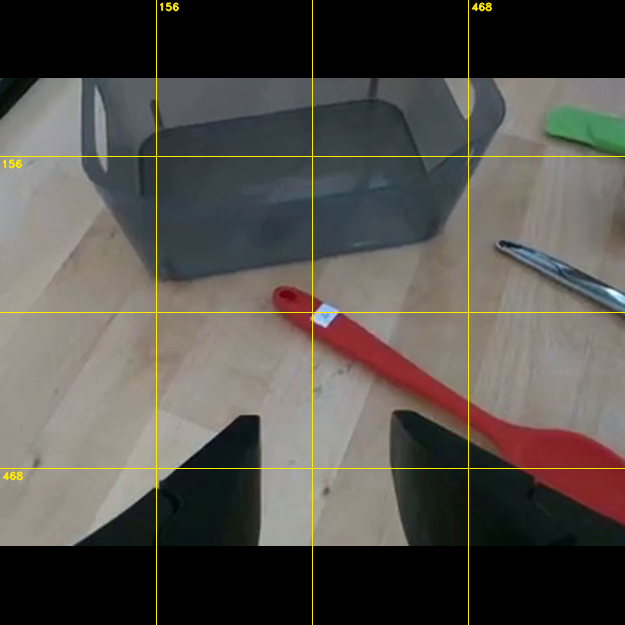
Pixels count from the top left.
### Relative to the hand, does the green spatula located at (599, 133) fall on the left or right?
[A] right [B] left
[A] right

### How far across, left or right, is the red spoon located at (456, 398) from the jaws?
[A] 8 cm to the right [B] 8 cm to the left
[A] 8 cm to the right

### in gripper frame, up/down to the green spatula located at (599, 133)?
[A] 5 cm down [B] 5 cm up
[B] 5 cm up

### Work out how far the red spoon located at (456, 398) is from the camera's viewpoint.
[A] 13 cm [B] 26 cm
[B] 26 cm

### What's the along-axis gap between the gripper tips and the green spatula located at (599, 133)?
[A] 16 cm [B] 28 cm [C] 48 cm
[B] 28 cm

